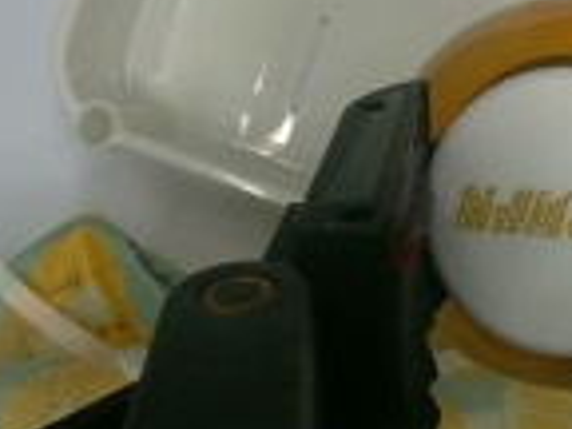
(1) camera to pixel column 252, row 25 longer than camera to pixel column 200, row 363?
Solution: yes
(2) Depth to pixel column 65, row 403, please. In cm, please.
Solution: Estimated at 24.4 cm.
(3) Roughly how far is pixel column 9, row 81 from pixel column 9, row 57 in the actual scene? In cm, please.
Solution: 0.9 cm
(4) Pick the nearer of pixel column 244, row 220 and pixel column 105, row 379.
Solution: Pixel column 105, row 379 is nearer the lens.
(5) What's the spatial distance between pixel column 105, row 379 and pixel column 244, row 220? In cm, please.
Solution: About 9.3 cm, straight-line.
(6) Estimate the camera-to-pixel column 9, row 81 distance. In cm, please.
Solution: Estimated at 35.0 cm.
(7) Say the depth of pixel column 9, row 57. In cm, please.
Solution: It's about 34.9 cm away.
